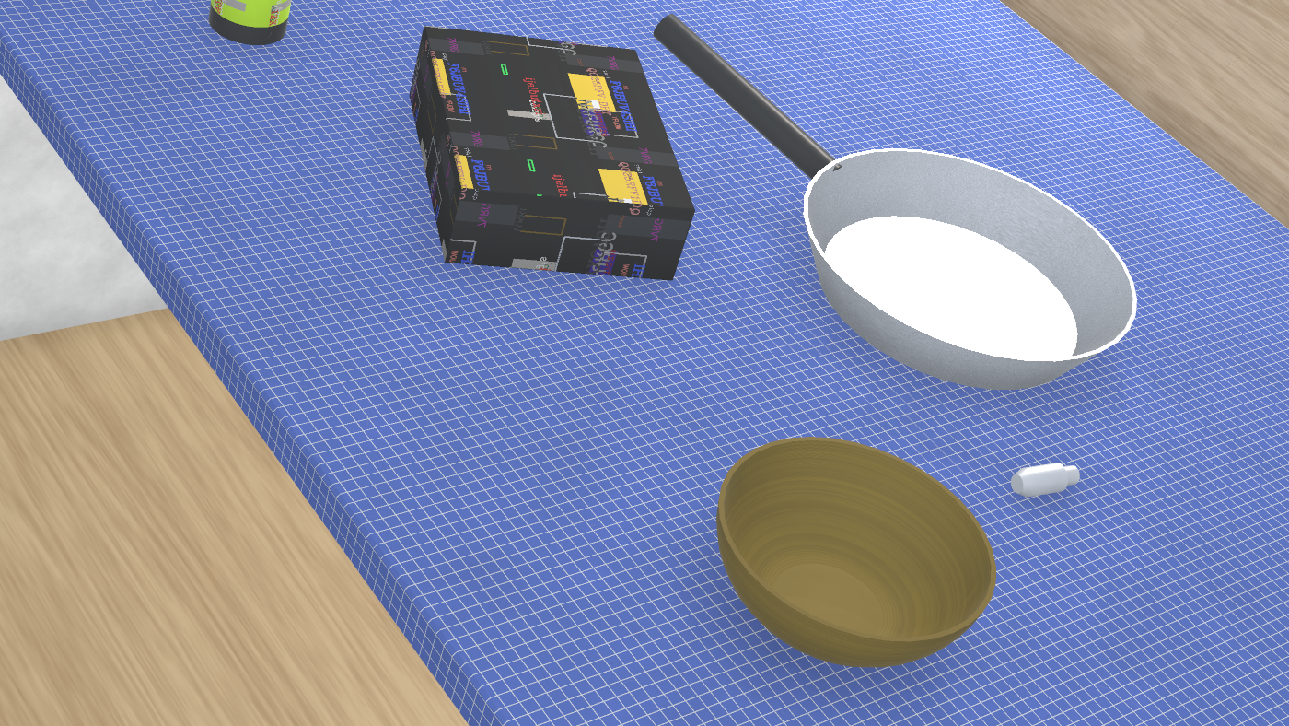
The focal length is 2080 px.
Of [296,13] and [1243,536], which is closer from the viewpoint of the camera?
[1243,536]

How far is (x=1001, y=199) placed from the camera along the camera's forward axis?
4.982ft

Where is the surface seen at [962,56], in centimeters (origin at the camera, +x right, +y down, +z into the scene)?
(26.8, -25.8, 174.8)

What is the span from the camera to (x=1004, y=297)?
57.69 inches

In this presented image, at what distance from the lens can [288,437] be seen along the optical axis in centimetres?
117.9

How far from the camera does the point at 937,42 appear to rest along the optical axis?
1757 mm

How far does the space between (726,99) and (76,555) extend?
0.811m

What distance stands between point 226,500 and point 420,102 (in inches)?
27.94

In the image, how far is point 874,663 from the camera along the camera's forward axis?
3.606 feet

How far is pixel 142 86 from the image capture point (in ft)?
4.617

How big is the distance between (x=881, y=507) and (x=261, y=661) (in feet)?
2.785

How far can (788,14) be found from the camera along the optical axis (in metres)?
1.729

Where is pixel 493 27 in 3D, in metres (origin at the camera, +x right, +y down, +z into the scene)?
(-0.116, -0.257, 1.589)

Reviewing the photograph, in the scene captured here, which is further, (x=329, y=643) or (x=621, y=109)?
(x=329, y=643)

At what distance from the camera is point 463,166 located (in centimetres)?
132.1

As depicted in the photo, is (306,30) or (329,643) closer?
(306,30)

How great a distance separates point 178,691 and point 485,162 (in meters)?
0.718
